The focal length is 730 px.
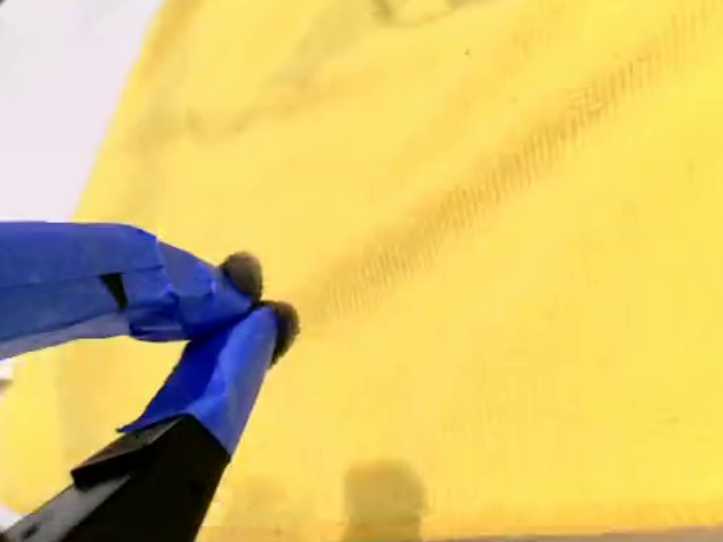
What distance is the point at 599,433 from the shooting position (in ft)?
0.512

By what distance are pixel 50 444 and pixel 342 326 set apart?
0.136 metres

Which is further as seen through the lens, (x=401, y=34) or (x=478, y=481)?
(x=401, y=34)

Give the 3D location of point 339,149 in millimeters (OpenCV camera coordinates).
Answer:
(-7, -41, 241)

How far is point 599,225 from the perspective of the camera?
6.80 inches

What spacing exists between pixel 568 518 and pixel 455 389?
39mm

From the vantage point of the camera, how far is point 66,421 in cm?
27.0

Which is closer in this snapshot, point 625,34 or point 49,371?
point 625,34

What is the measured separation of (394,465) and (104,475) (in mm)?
102

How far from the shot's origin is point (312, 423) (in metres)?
0.202

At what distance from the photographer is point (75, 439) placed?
26.4 centimetres

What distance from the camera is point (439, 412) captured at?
18.0 centimetres

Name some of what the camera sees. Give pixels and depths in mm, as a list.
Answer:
- towel [534,178]: 187 mm

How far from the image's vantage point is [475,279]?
187 millimetres

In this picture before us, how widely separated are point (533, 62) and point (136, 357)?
0.545 feet

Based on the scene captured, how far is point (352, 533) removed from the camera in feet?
0.603

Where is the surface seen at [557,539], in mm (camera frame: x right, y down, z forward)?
(41, 56, 157)
